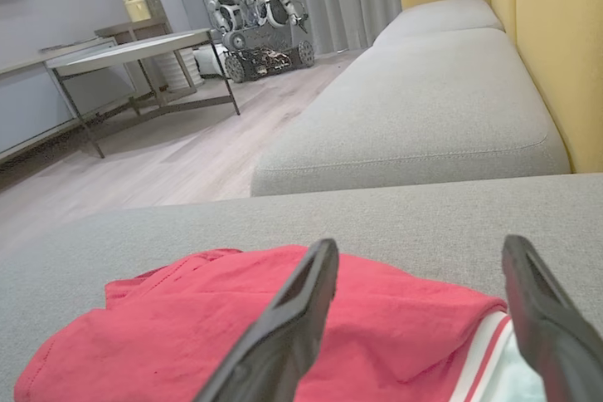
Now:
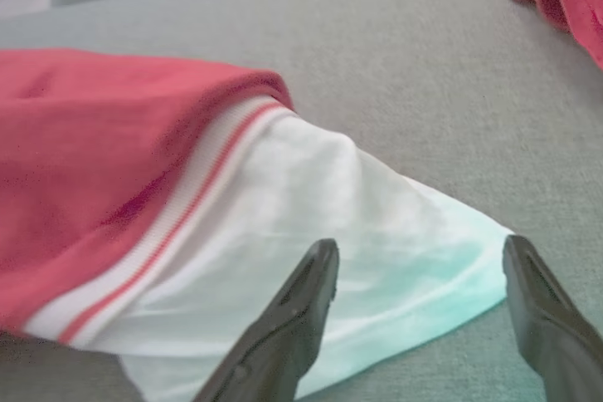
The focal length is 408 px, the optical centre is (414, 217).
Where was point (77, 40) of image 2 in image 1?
[306, 235]
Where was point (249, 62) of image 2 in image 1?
[438, 271]
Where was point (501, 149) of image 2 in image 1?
out of view
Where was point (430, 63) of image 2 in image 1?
[578, 283]
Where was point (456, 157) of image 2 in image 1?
out of view
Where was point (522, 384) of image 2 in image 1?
out of view
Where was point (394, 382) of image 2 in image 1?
out of view
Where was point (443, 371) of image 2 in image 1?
out of view
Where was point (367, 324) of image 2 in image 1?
out of view
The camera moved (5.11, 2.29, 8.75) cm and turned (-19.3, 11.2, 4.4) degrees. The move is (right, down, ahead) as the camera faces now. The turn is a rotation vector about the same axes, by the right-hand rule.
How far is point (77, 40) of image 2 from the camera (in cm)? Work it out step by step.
In image 1: (306, 235)
Lens distortion: too large to triangulate
Depth by eye ~ 28.7 cm
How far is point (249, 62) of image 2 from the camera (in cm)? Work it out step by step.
In image 1: (438, 271)
Lens distortion: small
With the camera's turn undone = (438, 271) rotated by (19.3, -11.2, -4.4) degrees = (356, 133)
Shift in x = 356 - 249 = 107 px
Pixels from centre = 356 - 414 = -58 px
Depth = (focal length * move right - pixels from centre * move ahead) / shift = (408 * 5.11 - (-58) * 8.75) / 107 = (2084.88 - (-507.5)) / 107 = 2592.38 / 107 = 24.2 cm
